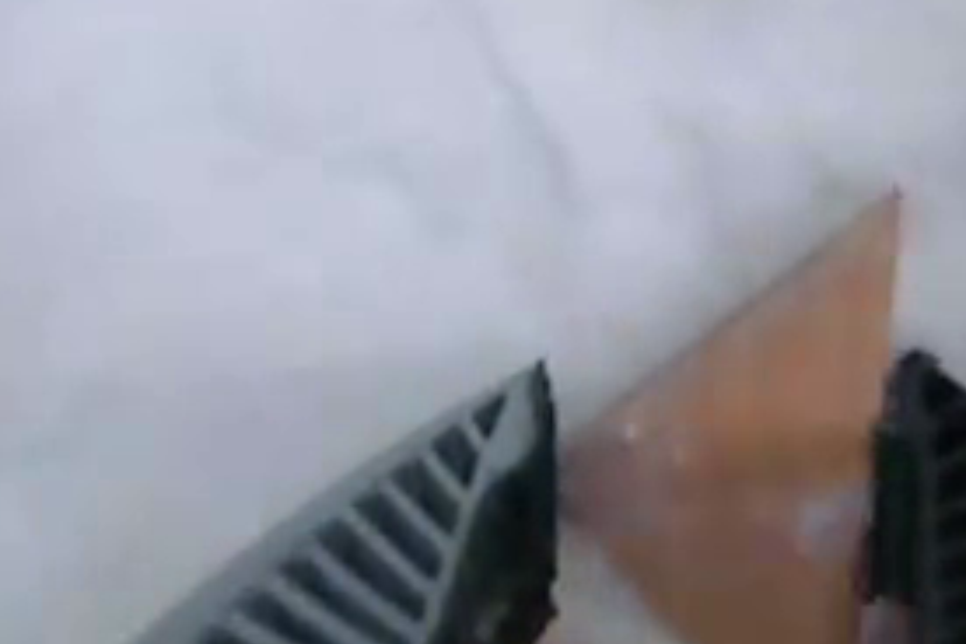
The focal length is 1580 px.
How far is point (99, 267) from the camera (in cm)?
12.5
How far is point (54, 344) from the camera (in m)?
0.127
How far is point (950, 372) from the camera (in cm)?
12.3
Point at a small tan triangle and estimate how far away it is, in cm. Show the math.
Location: (761, 477)
Opposite edges: (567, 471), (867, 490)
Size in pixels = sqrt((867 - 567)^2 + (490 - 471)^2) = 301 px
Actual size ≈ 2.2 cm
Depth = focal length * actual size / size in pixels = 1580 * 2.2 / 301 = 11.5 cm
